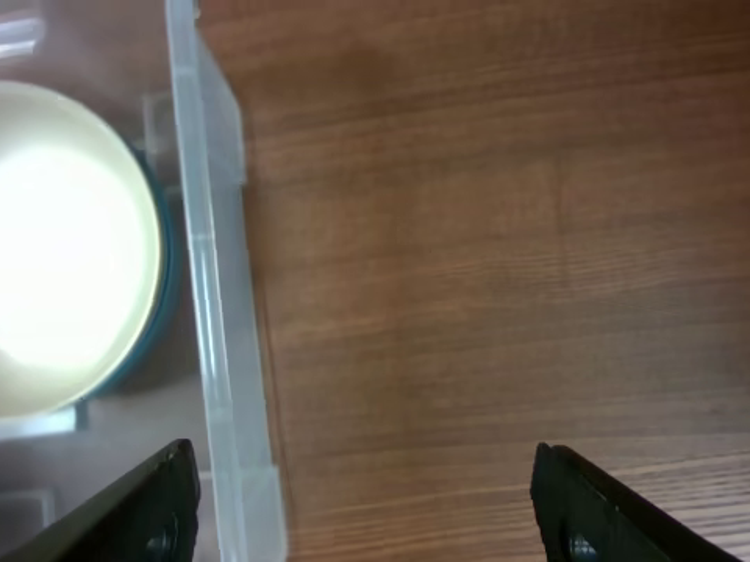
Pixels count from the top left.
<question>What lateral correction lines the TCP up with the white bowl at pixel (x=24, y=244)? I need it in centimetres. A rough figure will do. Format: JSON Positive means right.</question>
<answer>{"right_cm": -25}</answer>
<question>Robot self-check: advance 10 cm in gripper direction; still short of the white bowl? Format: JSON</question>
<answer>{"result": true}</answer>
